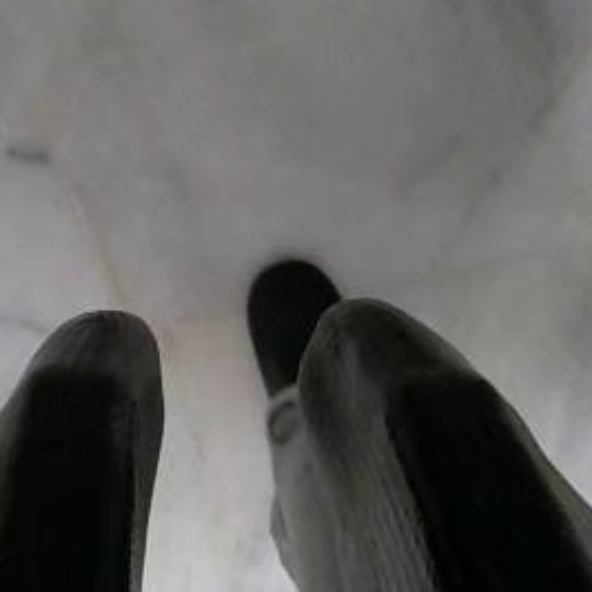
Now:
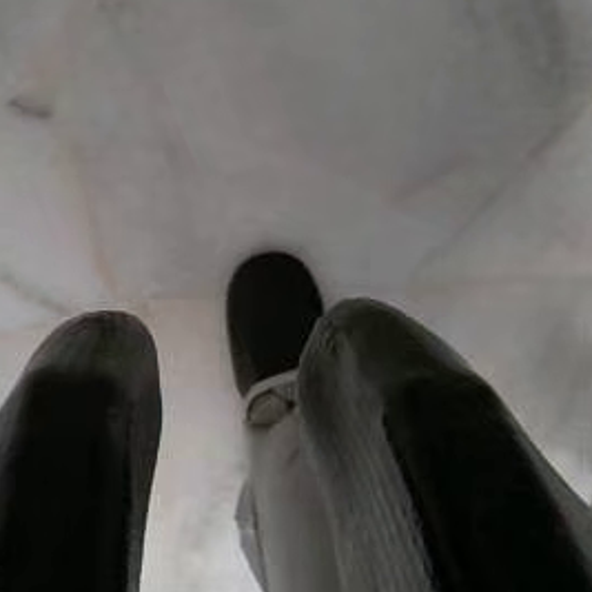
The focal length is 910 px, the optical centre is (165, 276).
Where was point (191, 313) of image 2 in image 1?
[214, 332]
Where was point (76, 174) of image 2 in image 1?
[82, 212]
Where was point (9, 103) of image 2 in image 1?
[8, 152]
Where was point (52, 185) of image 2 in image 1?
[60, 226]
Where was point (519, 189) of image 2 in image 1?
[523, 163]
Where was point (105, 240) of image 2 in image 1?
[119, 273]
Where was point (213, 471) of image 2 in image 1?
[259, 486]
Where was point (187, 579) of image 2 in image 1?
out of view
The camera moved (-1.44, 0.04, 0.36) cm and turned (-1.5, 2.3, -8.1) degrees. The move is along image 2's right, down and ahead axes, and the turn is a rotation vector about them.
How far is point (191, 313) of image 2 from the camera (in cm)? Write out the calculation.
In image 1: (214, 332)
Lens distortion: small
With the camera's turn undone = (214, 332) rotated by (1.5, -2.3, 8.1) degrees = (171, 312)
Shift in x = 171 - 191 = -20 px
Pixels from centre = 171 - 165 = 6 px
Depth = (focal length · move right - pixels from centre · move ahead) / shift = (910 · (-1.44) - 6 · 0.36) / (-20) = (-1310.4 - 2.16) / (-20) = -1312.56 / (-20) = 65.6 cm
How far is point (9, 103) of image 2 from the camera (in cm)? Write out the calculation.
In image 1: (8, 152)
Lens distortion: small
With the camera's turn undone = (8, 152) rotated by (1.5, -2.3, 8.1) degrees = (-10, 103)
Shift in x = -10 - 9 = -19 px
Pixels from centre = -10 - 165 = -175 px
Depth = (focal length · move right - pixels from centre · move ahead) / shift = (910 · (-1.44) - (-175) · 0.36) / (-19) = (-1310.4 - (-63)) / (-19) = -1247.4 / (-19) = 65.7 cm
